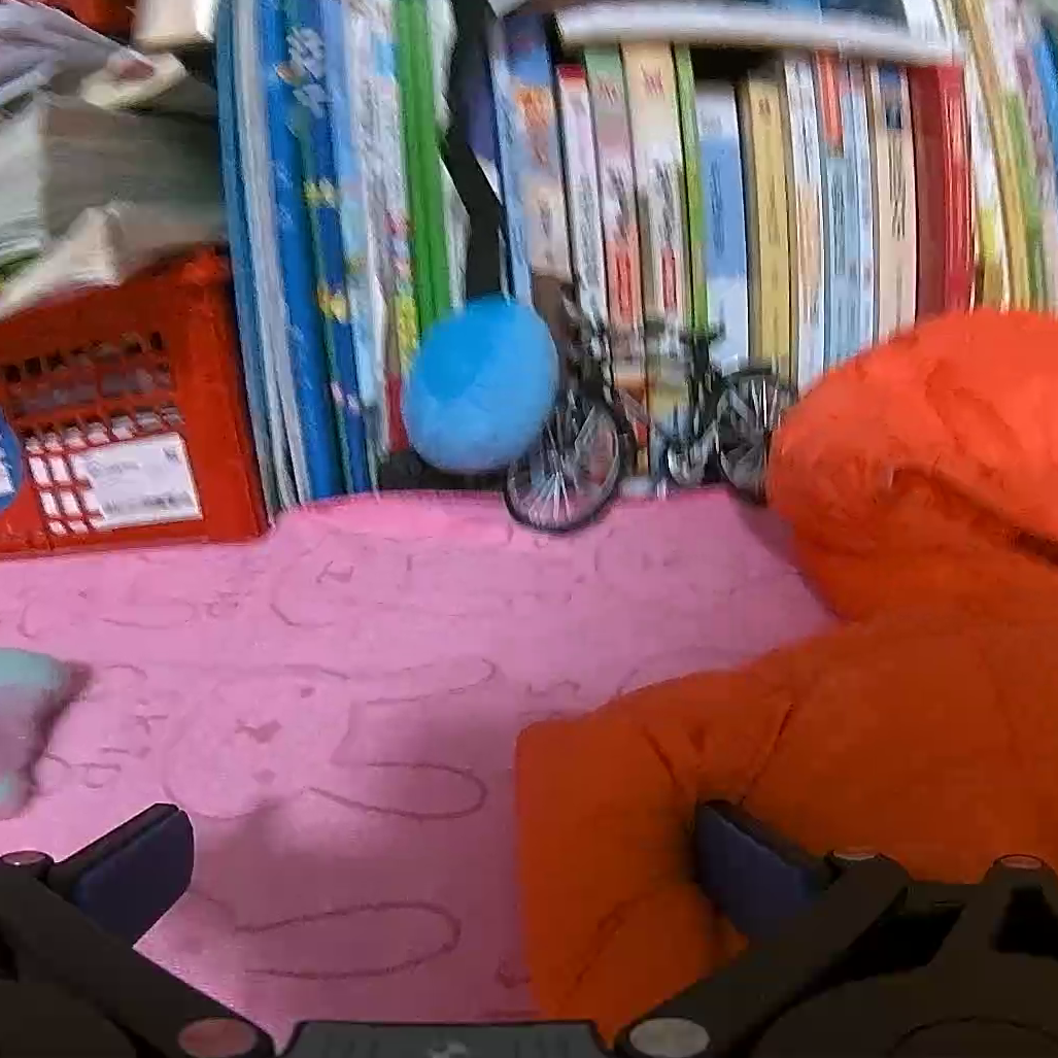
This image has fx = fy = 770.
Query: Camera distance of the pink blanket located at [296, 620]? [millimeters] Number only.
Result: 291
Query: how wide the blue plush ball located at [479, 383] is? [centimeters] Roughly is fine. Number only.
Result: 6
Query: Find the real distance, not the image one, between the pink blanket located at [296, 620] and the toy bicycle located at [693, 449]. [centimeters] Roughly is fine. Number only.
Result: 20
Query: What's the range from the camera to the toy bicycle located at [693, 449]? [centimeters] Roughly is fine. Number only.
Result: 34
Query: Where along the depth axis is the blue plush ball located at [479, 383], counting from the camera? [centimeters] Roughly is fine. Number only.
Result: 30
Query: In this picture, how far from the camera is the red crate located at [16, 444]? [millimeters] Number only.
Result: 355
